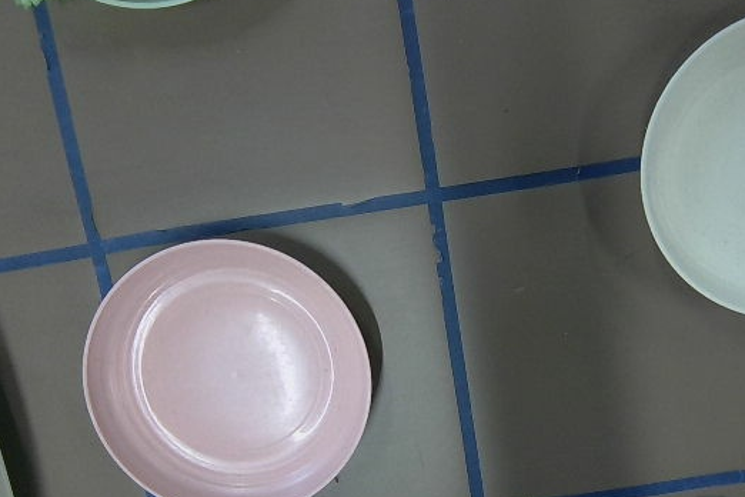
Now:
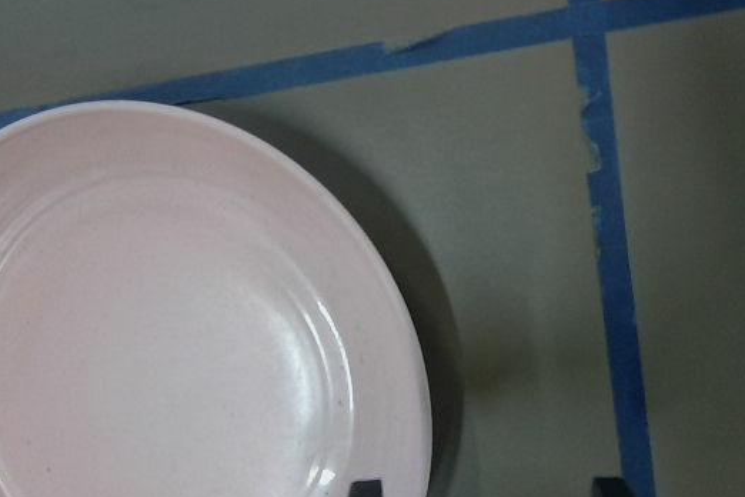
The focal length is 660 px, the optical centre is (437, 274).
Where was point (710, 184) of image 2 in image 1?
[488, 267]
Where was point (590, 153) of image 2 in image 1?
[436, 254]
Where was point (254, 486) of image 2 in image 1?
[283, 414]
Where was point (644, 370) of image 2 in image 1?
[464, 348]
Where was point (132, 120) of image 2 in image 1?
[220, 241]
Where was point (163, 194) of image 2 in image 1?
[233, 274]
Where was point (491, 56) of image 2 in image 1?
[392, 211]
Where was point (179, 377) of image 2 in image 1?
[242, 363]
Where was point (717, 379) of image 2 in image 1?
[494, 350]
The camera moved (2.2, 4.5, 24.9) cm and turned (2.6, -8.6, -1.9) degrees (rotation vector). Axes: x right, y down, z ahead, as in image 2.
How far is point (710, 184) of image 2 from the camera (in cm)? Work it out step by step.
In image 1: (488, 267)
Lens distortion: small
Without the rotation = (488, 267) rotated by (-2.6, 8.6, 1.9) degrees = (589, 301)
Parallax in x = 589 - 710 = -121 px
Pixels from centre = 589 - 437 = 152 px
Depth = (focal length · move right - pixels from centre · move ahead) / parallax = (660 · 2.2 - 152 · 24.9) / (-121) = (1452 - 3784.8) / (-121) = -2332.8 / (-121) = 19.3 cm
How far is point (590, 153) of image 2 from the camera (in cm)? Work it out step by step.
In image 1: (436, 254)
Lens distortion: small
Without the rotation = (436, 254) rotated by (-2.6, 8.6, 1.9) degrees = (536, 286)
Parallax in y = 286 - 153 = 133 px
Pixels from centre = 286 - 274 = 12 px
Depth = (focal length · move down - pixels from centre · move ahead) / parallax = (660 · 4.5 - 12 · 24.9) / 133 = (2970 - 298.8) / 133 = 2671.2 / 133 = 20.1 cm
